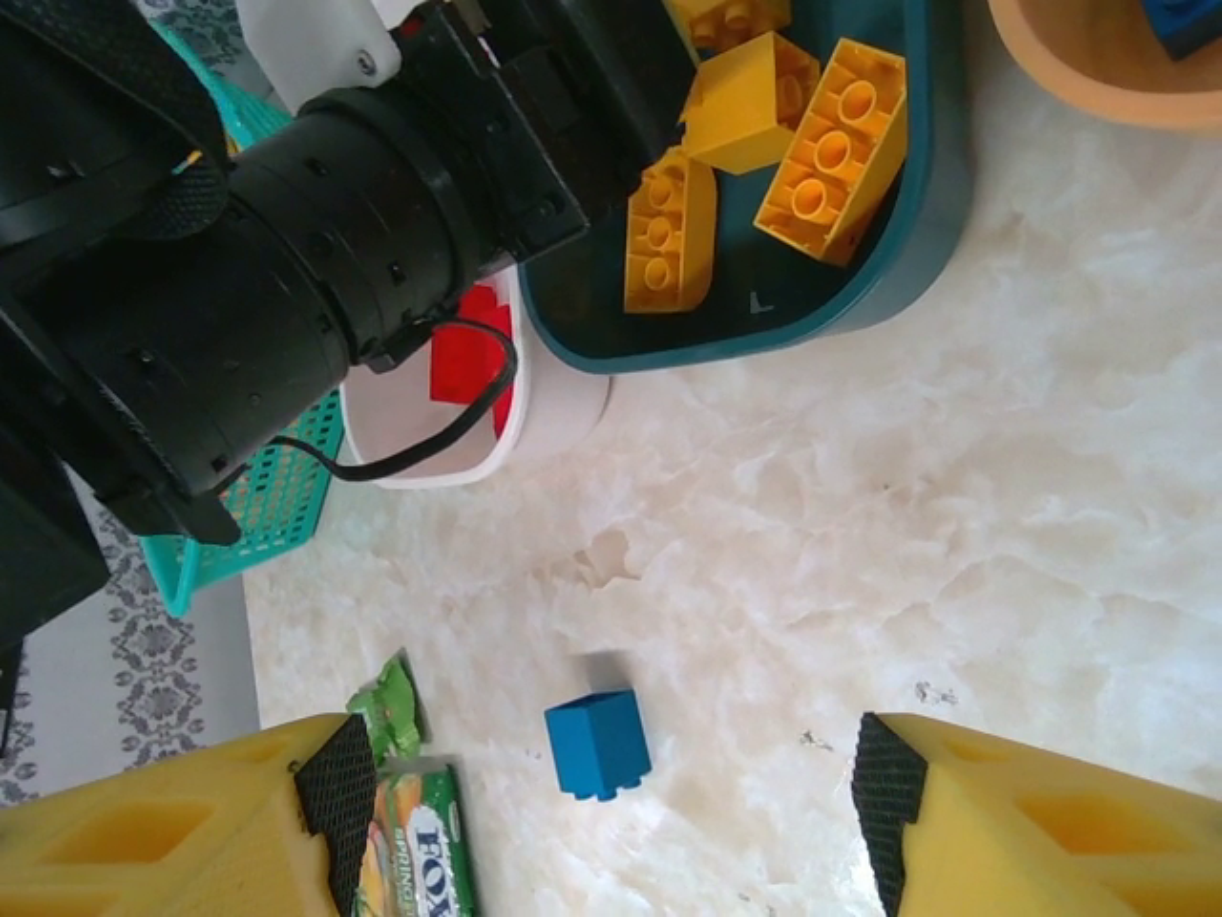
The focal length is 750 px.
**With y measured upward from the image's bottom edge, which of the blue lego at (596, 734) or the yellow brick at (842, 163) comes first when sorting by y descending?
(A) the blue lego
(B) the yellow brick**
B

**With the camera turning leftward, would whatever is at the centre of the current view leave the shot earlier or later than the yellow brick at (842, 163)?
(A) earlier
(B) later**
B

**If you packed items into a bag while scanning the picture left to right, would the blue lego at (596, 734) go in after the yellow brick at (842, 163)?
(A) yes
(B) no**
B

